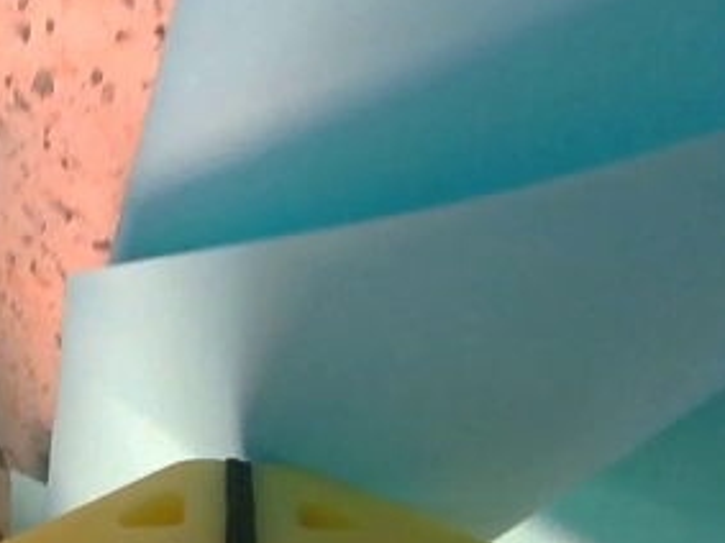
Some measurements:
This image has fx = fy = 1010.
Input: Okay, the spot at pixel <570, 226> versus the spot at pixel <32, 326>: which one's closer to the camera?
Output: the spot at pixel <570, 226>
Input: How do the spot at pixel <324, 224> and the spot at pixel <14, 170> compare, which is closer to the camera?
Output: the spot at pixel <324, 224>
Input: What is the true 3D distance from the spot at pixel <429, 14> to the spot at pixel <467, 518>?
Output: 46 mm
